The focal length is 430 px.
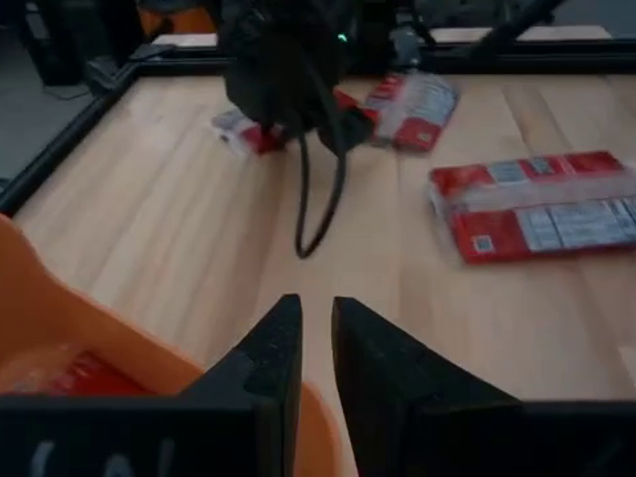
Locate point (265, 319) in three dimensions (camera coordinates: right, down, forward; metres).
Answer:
(-0.011, 0.017, 0.088)

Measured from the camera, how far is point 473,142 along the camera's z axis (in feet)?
1.588

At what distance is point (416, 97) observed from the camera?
1.742 feet

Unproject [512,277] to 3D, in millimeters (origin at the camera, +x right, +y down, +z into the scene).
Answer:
(149, 30, 343)

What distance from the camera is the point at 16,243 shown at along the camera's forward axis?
0.242 m

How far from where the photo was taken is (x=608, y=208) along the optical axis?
1.206 feet

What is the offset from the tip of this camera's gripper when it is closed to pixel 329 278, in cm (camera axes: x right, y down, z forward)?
(0.7, 1.2, 23.2)

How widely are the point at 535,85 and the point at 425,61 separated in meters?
0.143

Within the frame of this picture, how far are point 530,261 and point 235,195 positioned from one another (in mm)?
267

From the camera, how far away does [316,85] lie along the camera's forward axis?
31.8 centimetres

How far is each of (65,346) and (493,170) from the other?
37.5cm

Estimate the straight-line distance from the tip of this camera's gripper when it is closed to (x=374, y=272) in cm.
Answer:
24.1

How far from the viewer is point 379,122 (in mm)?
495

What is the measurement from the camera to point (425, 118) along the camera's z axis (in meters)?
0.500

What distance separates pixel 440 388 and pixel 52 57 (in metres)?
3.056

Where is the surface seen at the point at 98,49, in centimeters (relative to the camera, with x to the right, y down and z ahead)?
(-127.1, -109.5, 238.0)

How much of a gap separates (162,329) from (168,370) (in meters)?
0.091

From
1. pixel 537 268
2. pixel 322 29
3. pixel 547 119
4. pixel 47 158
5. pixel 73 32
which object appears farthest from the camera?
pixel 73 32

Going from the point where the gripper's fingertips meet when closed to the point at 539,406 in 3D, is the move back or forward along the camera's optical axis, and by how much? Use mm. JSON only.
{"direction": "back", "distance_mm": 72}

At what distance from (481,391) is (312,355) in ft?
0.781

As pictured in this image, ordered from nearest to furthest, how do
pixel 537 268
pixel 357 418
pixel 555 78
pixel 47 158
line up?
1. pixel 357 418
2. pixel 537 268
3. pixel 47 158
4. pixel 555 78

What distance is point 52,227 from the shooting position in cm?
38.8

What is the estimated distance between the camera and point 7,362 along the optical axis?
0.277 meters

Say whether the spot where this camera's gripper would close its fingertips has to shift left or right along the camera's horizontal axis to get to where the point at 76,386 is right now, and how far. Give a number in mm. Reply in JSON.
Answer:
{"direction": "left", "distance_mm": 156}

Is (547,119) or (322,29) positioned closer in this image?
(322,29)

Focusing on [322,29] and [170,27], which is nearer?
[322,29]

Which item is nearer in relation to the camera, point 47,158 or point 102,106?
point 47,158
